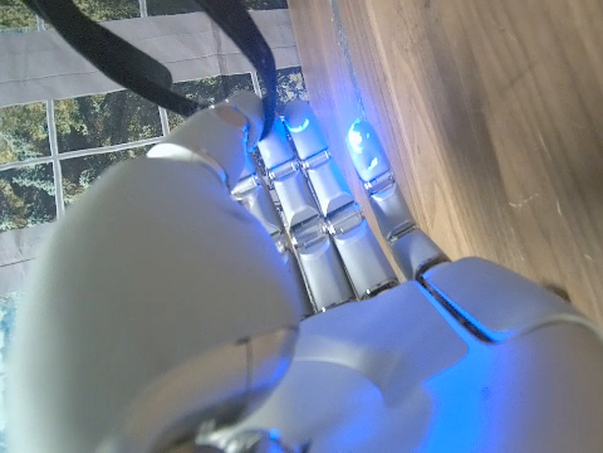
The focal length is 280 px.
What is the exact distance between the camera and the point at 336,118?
0.46 metres

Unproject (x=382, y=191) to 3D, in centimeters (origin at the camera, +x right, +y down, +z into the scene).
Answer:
(3.9, -1.5, 13.2)

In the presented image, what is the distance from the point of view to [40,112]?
0.60 m

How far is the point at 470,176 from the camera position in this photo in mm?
181

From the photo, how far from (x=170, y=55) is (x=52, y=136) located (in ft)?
0.88

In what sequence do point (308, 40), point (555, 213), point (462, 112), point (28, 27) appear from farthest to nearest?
1. point (28, 27)
2. point (308, 40)
3. point (462, 112)
4. point (555, 213)

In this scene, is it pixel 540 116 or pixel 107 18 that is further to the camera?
pixel 107 18

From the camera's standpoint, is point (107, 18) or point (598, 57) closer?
point (598, 57)

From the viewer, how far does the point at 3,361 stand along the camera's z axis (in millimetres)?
496

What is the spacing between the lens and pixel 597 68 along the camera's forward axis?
10.3 cm

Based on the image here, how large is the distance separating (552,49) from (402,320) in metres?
0.14

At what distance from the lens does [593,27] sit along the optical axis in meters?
0.10

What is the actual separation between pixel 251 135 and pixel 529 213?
0.487 ft

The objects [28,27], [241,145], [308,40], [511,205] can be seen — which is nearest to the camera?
[241,145]

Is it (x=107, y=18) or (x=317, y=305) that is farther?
(x=107, y=18)

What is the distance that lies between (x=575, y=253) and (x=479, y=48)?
4.64 inches

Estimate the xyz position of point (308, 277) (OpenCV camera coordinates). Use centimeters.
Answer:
(0.4, 2.1, 12.5)

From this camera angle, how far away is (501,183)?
0.513ft

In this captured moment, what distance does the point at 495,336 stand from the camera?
5.8 cm

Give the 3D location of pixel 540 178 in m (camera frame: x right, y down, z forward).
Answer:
(0.123, -0.023, 0.133)

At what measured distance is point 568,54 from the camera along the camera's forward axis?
11.3 cm

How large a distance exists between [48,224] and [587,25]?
28.44 inches

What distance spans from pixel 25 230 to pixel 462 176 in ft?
2.27
